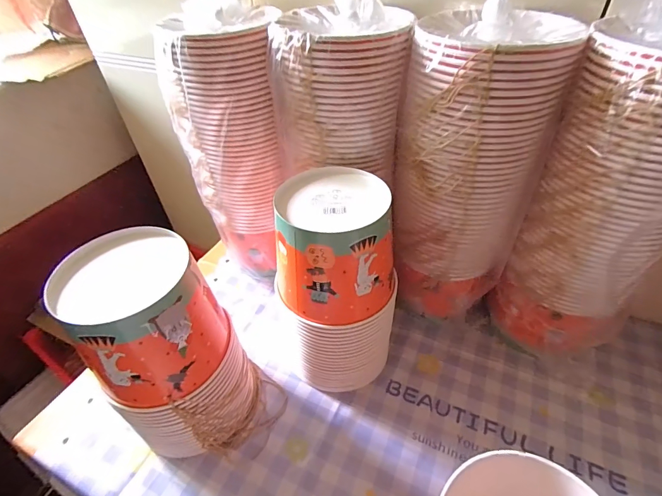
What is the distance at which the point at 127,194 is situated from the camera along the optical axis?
3.482 ft

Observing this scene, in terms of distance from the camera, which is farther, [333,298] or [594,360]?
[594,360]

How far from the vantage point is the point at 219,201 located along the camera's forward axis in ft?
1.917

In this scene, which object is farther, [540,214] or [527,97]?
[540,214]

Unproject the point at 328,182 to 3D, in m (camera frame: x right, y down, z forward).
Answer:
(-0.004, -0.082, 0.451)

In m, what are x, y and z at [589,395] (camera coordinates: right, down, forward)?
(0.377, 0.216, 0.529)

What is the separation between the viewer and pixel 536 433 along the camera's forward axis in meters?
0.497

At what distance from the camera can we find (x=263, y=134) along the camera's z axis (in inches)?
20.14

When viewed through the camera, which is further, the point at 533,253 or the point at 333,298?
the point at 533,253

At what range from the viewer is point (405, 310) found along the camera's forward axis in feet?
2.145

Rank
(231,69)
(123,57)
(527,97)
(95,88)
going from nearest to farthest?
(527,97) < (231,69) < (123,57) < (95,88)

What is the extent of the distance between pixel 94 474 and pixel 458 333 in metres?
0.566

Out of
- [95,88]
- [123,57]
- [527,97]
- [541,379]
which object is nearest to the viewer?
[527,97]

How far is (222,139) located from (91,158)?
40.26 inches

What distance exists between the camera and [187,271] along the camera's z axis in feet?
1.198

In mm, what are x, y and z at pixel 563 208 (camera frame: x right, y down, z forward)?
(261, -44, 407)

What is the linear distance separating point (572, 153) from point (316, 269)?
0.293 metres

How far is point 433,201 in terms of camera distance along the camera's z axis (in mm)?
450

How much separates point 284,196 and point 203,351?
0.196 metres

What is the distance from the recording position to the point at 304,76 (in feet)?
1.357

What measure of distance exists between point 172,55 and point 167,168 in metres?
0.778

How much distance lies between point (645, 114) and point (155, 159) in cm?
114.4

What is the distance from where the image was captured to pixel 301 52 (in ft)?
1.294
